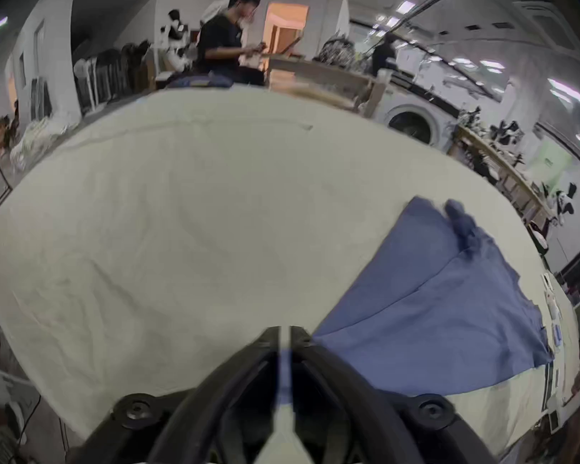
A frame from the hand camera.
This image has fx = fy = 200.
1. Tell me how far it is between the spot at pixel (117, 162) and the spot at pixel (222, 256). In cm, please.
About 30.9 cm.
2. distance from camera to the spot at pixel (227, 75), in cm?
Around 111.2 cm.
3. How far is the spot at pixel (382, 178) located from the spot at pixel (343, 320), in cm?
That's roughly 34.0 cm.
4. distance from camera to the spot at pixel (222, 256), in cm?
22.2 cm, roughly.
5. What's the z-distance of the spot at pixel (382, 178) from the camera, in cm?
41.9 cm from the camera.
